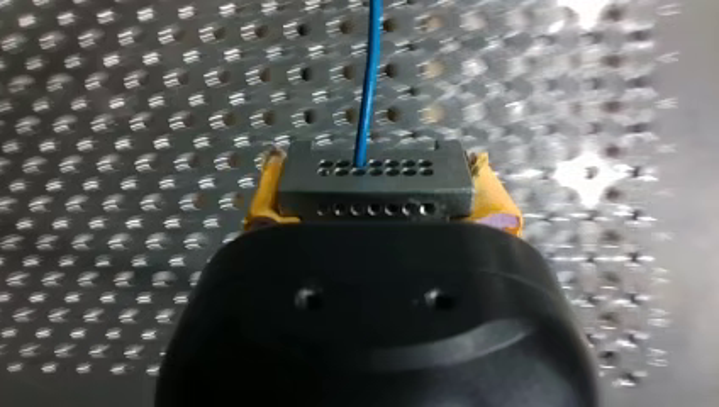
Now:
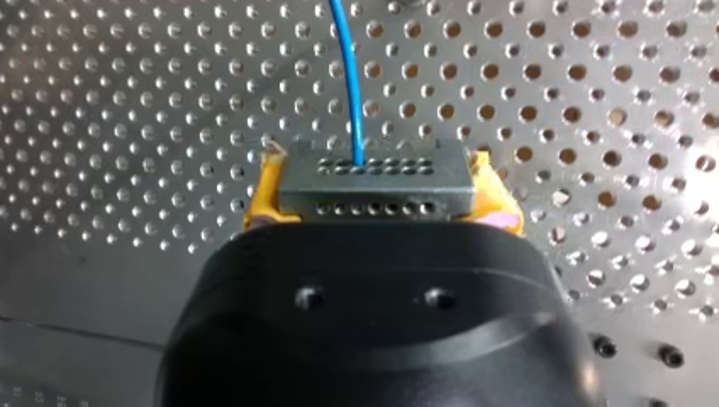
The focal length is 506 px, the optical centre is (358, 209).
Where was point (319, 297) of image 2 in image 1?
on the gripper
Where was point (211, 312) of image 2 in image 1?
on the gripper
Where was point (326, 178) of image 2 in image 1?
moved
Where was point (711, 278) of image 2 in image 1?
hidden
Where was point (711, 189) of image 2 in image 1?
hidden
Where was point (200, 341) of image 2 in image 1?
on the gripper
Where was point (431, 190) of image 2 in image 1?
moved
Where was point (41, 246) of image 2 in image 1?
out of view
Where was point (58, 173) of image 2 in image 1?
out of view
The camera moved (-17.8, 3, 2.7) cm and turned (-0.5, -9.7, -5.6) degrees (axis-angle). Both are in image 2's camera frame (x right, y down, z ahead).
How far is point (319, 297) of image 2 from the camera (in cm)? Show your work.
Match in image 1: it moves with the camera, so can't triangulate
Estimated depth ≈ 7.7 cm
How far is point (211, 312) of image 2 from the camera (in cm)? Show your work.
Match in image 1: it moves with the camera, so can't triangulate
Estimated depth ≈ 7.5 cm
